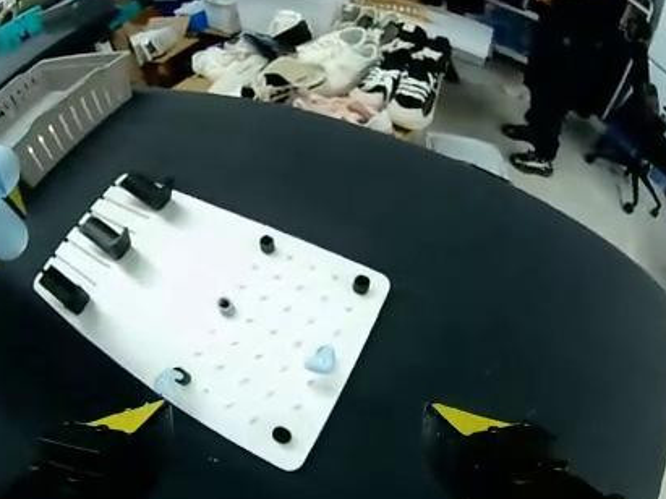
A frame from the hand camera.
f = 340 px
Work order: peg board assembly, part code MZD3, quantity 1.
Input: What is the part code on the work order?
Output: The part code is MZD3.
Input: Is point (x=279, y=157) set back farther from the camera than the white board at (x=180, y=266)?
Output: yes
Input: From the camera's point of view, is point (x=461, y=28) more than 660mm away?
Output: yes
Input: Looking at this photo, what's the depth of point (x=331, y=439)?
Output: 200mm
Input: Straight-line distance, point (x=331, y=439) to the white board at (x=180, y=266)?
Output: 177mm
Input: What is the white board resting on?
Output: The white board is resting on a dark table.
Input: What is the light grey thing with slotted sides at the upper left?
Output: It is a plastic basket.
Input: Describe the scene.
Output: A white board with small holes, black pegs and black clip-like pieces lies on a dark table, with two small pale blue pieces on it. Behind the table are piles of shoes and boxes, and a person in dark clothes stands near an office chair. Yellow-tipped gripper parts show at the bottom edge.
